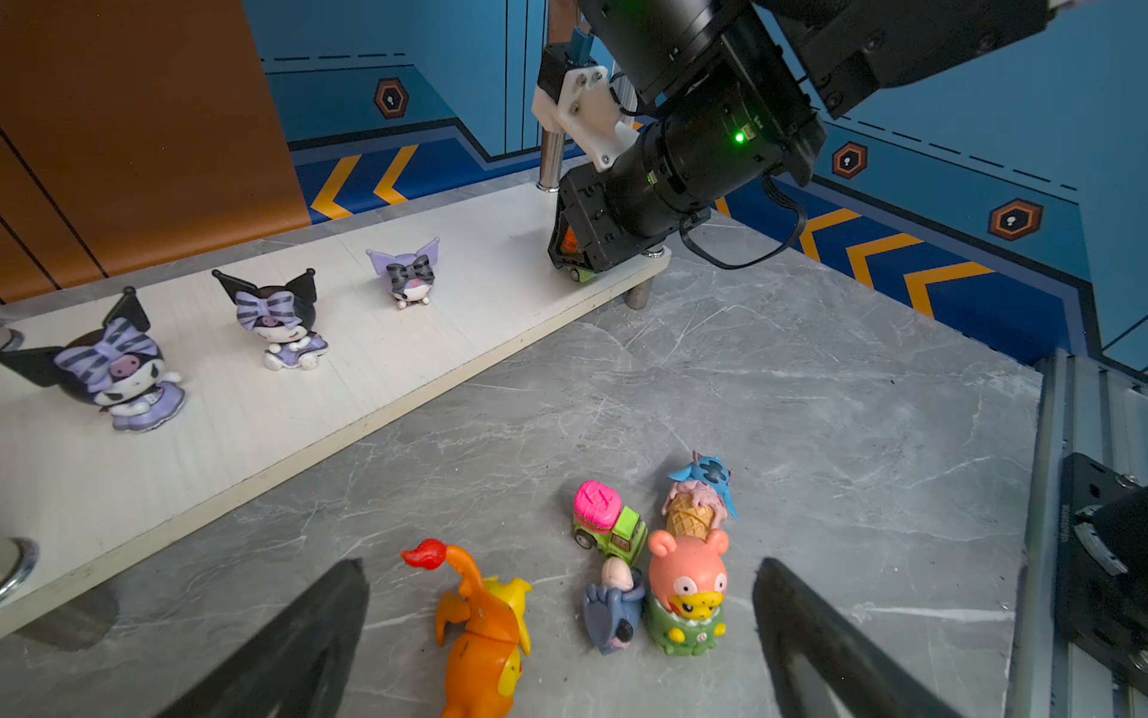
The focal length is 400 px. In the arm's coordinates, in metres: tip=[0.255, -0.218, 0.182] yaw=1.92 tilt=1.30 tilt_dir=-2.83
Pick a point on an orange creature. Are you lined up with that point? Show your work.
Orange creature: pixel (484, 666)
Where the gripper would land if it went straight down: below the picture
Error right in the picture: about -0.019 m
Error up in the picture: about 0.012 m
Picture right, in the arm's axes = (cos(yaw), sin(yaw)) = (cos(1.92), sin(1.92)) = (-0.342, 0.940)
Picture up, in the arm's axes = (-sin(yaw), cos(yaw)) = (-0.940, -0.342)
Move = error right * picture right + error up * picture up = -0.019 * (-0.342, 0.940) + 0.012 * (-0.940, -0.342) = (-0.005, -0.022) m
New position = tip + move = (0.255, -0.218) + (-0.005, -0.022) = (0.250, -0.240) m
Distance to move = sqrt((-0.005)^2 + (-0.022)^2) = 0.023 m
Lined up (within 0.02 m)? 0.023 >= 0.02, so no
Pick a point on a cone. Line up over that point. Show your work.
Cone: pixel (687, 519)
Where the gripper would land if it went straight down: below the picture
Error right in the picture: about 0.102 m
Error up in the picture: about 0.088 m
Picture right, in the arm's axes = (cos(yaw), sin(yaw)) = (cos(1.92), sin(1.92)) = (-0.342, 0.940)
Picture up, in the arm's axes = (-sin(yaw), cos(yaw)) = (-0.940, -0.342)
Move = error right * picture right + error up * picture up = 0.102 * (-0.342, 0.940) + 0.088 * (-0.940, -0.342) = (-0.118, 0.066) m
New position = tip + move = (0.255, -0.218) + (-0.118, 0.066) = (0.137, -0.152) m
Distance to move = sqrt((-0.118)^2 + 0.066^2) = 0.135 m
Already lined up (within 0.02 m)? 0.135 >= 0.02, so no
